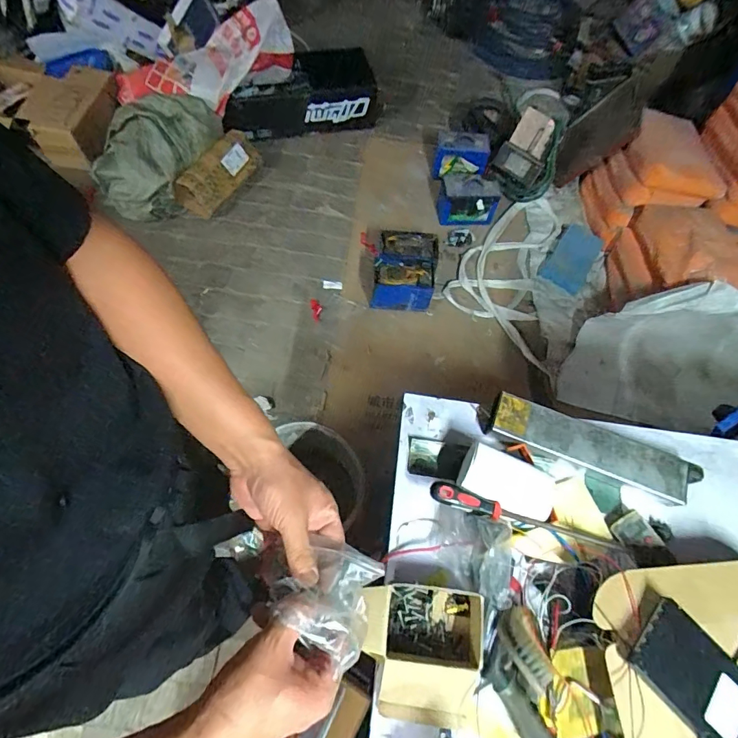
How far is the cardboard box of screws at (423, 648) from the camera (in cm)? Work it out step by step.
Edge pixels: (425, 585), (425, 725)
Real size ≈ 18.6 cm
Size in the image = 725 - 585 = 140 px
Focal length ≈ 430 px
Distance from the camera = focal length · real size / size in the image = 430 · 18.6 / 140 = 57.1 cm
